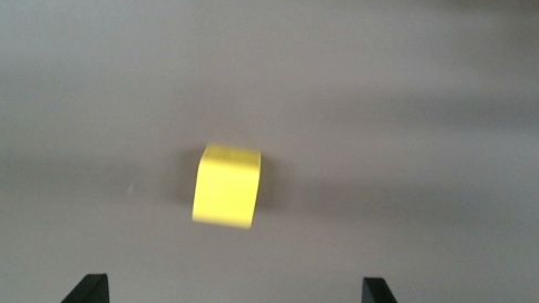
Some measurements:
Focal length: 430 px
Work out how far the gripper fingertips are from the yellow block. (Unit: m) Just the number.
0.188

